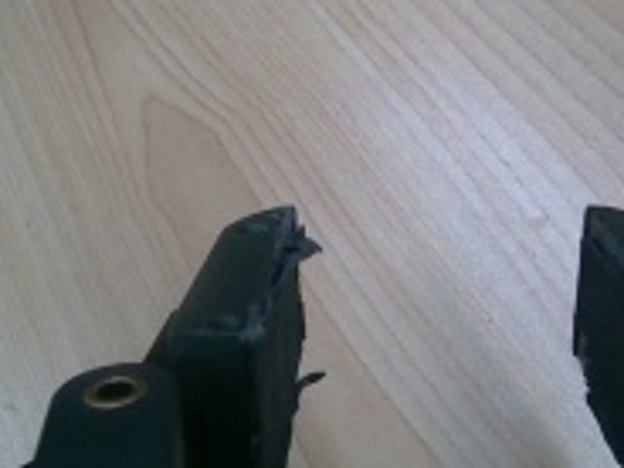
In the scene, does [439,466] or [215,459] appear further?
[439,466]

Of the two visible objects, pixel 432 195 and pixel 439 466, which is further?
pixel 432 195

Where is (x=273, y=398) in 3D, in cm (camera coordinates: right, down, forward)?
(-0.4, 1.8, 8.1)

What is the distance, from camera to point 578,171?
0.165 m

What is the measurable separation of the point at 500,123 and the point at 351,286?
0.177 ft

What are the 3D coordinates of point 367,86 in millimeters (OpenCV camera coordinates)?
(15, -38, 191)

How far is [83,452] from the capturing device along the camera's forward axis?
2.55 inches

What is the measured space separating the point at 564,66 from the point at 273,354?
0.427ft

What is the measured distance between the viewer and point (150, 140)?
0.201 meters

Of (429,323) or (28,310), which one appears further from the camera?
(28,310)

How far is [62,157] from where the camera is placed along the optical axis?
0.675 feet

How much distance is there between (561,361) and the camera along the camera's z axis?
0.148 metres

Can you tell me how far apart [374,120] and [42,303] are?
93 millimetres

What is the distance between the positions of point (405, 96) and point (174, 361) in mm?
127

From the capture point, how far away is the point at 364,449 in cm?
15.2

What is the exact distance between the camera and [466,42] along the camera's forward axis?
0.189 meters

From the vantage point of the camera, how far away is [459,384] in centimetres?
15.2

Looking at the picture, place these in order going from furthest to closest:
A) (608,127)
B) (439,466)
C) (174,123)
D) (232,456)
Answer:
(174,123) > (608,127) > (439,466) > (232,456)

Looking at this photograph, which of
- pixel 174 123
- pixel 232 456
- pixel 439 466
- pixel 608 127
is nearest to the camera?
pixel 232 456

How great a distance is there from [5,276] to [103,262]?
27 mm

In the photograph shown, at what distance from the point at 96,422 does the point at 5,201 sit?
15.1cm

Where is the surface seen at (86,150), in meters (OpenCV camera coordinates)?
(-0.060, -0.022, 0.205)

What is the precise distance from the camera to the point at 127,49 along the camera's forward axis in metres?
0.217
